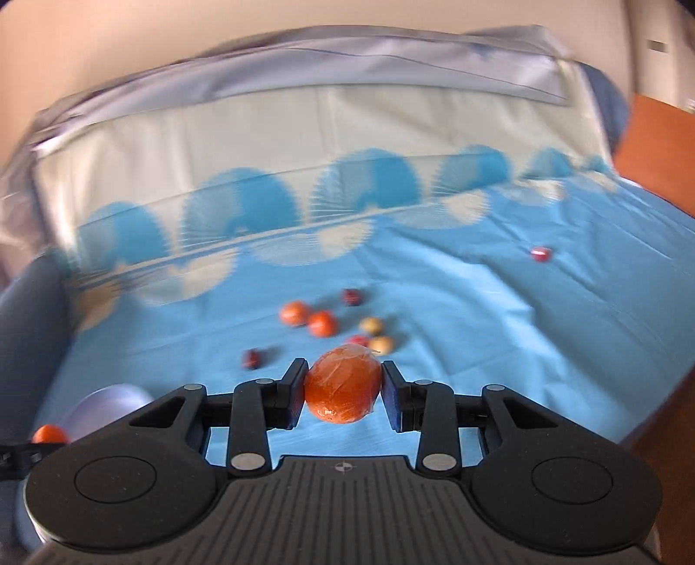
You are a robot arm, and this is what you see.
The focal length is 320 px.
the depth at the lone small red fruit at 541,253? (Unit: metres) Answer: ~0.511 m.
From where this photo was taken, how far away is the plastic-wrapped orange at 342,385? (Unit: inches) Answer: ~4.8 in.
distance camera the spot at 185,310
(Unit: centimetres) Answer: ~54.5 cm.
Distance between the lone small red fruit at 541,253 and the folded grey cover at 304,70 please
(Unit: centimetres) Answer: ~60.0 cm.
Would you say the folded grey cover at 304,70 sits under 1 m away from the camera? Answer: Yes.
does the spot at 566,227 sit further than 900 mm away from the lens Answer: No.
